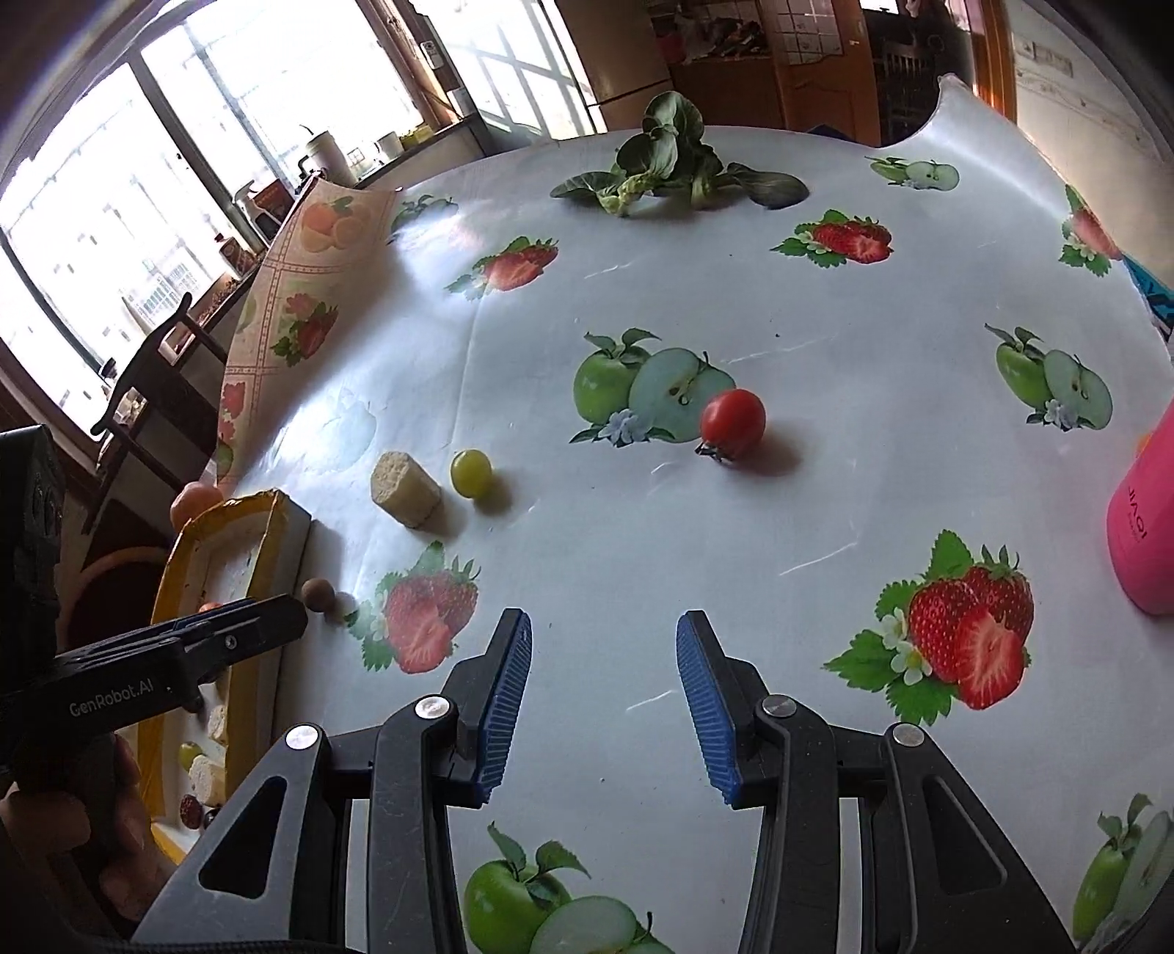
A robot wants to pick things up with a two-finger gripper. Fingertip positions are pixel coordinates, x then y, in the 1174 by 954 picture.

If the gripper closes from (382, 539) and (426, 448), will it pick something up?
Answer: Yes

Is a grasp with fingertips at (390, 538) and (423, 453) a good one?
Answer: Yes

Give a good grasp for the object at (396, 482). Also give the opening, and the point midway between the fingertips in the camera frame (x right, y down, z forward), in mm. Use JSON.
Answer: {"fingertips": [[387, 534], [437, 455]], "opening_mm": 56, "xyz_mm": [-113, -6, 254]}

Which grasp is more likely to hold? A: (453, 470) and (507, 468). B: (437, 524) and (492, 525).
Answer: A

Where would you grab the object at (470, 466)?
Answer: [[451, 511], [503, 447]]

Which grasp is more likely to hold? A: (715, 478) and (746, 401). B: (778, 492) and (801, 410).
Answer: A

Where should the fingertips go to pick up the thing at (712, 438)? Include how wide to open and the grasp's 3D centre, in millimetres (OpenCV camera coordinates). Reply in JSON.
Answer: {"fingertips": [[684, 446], [788, 429]], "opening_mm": 51, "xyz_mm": [64, -32, 205]}

